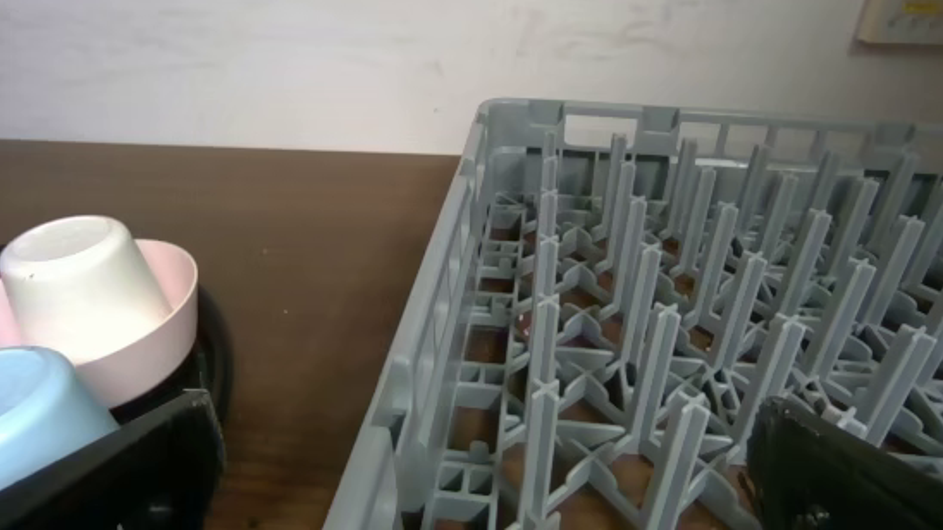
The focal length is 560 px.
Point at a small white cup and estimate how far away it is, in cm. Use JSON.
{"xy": [88, 303], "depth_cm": 29.6}
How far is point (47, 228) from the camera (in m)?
0.296
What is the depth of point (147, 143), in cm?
63.7
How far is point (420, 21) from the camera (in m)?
0.557
